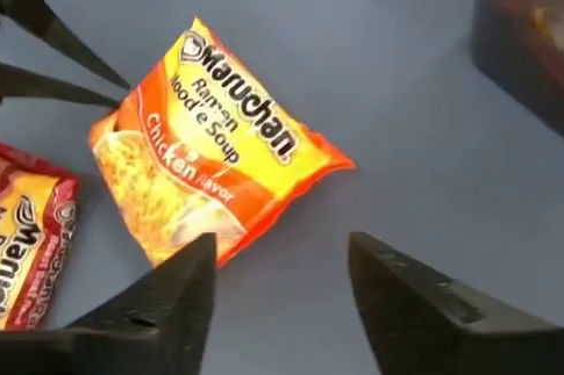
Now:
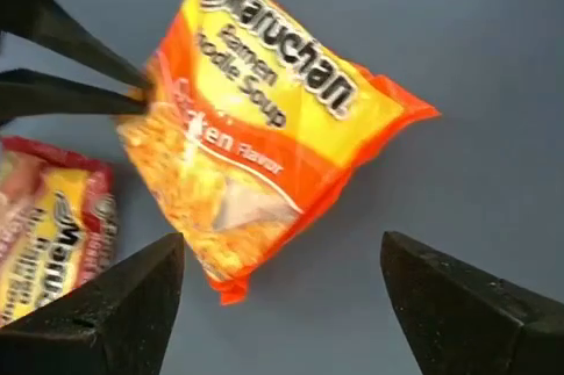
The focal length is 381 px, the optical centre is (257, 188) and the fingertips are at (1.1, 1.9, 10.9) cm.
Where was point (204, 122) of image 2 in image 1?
[172, 154]
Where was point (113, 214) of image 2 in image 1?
[73, 220]
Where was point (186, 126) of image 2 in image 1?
[156, 155]
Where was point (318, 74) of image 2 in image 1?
[269, 127]
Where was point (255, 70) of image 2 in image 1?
[220, 117]
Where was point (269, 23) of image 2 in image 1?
[235, 83]
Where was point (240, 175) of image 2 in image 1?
[197, 199]
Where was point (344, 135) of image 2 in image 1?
[285, 175]
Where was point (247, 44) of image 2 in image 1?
[215, 96]
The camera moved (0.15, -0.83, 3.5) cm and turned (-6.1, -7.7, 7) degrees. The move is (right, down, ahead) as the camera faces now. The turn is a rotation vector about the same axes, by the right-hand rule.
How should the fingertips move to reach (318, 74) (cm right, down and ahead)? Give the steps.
In image 1: (269, 127)
Lens distortion: small
With the camera's turn undone = (269, 127) rotated by (6.1, 7.7, -7) degrees = (311, 79)
Parallax in x = 311 - 318 = -7 px, too small to triangulate
Depth by eye ≈ 15.2 cm
Right of the camera = (x - centre x) × depth / focal length = (318 - 257) × 15.2 / 381 = 2.4 cm
Down from the camera = (y - centre y) × depth / focal length = (74 - 188) × 15.2 / 381 = -4.5 cm
Offset = (right, down, depth) - fingertips = (2.4, -4.5, 15.2) - (1.1, 1.9, 10.9) = (1.3, -6.4, 4.3) cm
Between the fingers? no
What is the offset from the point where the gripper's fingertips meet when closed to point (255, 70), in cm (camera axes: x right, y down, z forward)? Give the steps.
In image 1: (220, 117)
Lens distortion: small
With the camera's turn undone = (220, 117) rotated by (6.1, 7.7, -7) degrees = (260, 77)
Parallax in y = 77 - 70 = 7 px, too small to triangulate
Depth by eye ≈ 16.4 cm
Right of the camera = (x - centre x) × depth / focal length = (255 - 257) × 16.4 / 381 = -0.1 cm
Down from the camera = (y - centre y) × depth / focal length = (70 - 188) × 16.4 / 381 = -5.1 cm
Offset = (right, down, depth) - fingertips = (-0.1, -5.1, 16.4) - (1.1, 1.9, 10.9) = (-1.2, -7.0, 5.5) cm
Between the fingers? no
